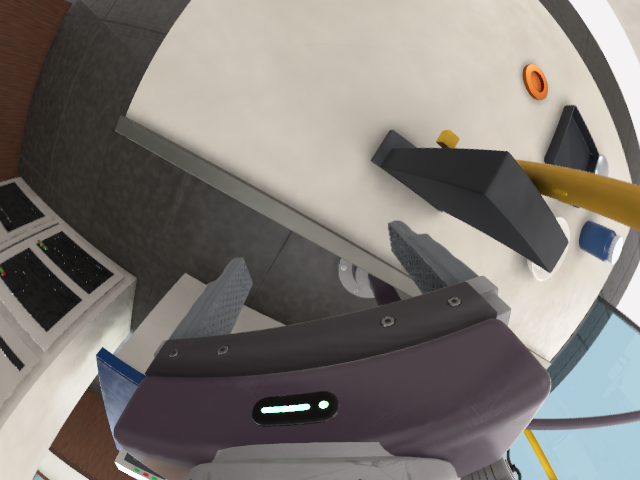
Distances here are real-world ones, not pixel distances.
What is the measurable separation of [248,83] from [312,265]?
103.5cm

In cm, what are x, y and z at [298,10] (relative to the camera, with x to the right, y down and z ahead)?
(-3.4, -36.3, 27.7)

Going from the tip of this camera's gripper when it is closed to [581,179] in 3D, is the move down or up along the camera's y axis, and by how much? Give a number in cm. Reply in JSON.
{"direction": "up", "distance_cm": 5.0}

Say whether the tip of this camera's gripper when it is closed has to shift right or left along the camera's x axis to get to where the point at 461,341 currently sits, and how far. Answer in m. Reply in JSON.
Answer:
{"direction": "right", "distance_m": 0.035}

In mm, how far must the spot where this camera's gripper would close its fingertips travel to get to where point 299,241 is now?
1056

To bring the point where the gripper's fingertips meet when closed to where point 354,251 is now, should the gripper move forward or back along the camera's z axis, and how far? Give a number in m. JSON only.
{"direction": "forward", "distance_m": 0.216}

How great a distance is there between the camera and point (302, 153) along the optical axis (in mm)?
361

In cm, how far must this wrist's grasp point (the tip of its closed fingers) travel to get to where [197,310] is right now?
9.6

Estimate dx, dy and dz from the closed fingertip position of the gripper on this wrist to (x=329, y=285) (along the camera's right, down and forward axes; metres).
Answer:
(0.053, 0.233, 1.142)

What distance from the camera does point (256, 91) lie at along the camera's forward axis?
325 millimetres

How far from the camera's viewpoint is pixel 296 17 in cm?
28.2

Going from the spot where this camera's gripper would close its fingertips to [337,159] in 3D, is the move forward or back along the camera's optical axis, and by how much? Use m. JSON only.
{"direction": "forward", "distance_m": 0.181}

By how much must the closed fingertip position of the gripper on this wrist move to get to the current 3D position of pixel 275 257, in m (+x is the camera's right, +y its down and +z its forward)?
(-0.225, 0.078, 1.076)

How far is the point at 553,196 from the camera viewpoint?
12.6 centimetres

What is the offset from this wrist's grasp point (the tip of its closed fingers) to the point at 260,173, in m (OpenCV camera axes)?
(-0.090, -0.113, 0.183)

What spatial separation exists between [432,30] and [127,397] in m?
1.29

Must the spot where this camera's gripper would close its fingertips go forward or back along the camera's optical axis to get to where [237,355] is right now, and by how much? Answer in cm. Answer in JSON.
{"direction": "back", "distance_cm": 12.0}

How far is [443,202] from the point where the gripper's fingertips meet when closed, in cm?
18.0

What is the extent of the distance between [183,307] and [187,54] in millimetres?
1036

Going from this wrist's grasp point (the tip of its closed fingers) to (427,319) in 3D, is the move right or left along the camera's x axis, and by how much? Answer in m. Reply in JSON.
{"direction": "right", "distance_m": 0.031}
